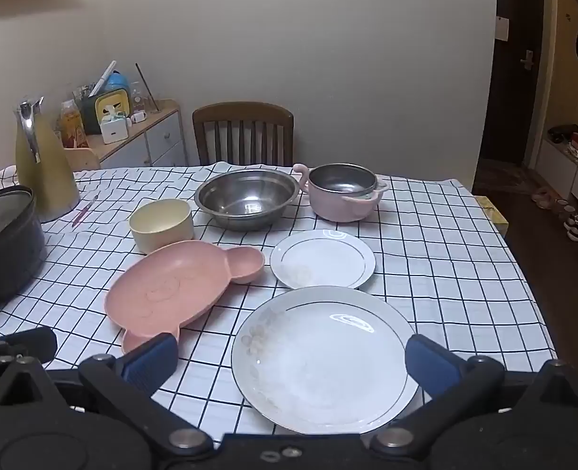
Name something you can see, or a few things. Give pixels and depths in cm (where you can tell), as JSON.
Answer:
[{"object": "pink-sided steel bowl", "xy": [342, 191]}, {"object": "large white plate", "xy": [324, 358], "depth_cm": 37.5}, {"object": "yellow-green jug", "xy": [43, 159], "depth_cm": 60.8}, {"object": "small white plate", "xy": [323, 259], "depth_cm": 52.7}, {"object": "cream bowl", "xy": [162, 222]}, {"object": "pink bear-shaped plate", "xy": [168, 287], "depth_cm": 47.9}]

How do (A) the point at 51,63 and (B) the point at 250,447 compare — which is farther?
(A) the point at 51,63

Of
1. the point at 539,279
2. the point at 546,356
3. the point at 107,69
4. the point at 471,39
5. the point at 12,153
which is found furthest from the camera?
the point at 539,279

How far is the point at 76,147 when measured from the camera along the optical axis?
36.03 inches

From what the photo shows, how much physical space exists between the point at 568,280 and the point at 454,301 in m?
1.649

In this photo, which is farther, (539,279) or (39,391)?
(539,279)

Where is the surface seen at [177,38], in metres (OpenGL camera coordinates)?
(-0.446, 0.794, -1.207)

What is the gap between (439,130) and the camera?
127.4 cm

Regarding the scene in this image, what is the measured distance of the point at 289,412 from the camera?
0.310 m

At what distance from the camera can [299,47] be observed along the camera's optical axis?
118.6cm

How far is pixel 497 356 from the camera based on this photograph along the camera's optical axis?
0.355 m

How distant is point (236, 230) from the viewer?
59.5cm

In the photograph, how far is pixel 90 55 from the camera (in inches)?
45.39

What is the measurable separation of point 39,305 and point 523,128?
11.095 feet

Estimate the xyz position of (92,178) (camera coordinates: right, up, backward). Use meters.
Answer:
(-0.510, 0.153, -0.810)

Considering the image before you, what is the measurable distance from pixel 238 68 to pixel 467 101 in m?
0.904

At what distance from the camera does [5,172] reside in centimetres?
71.3

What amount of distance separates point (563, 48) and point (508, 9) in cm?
54.5
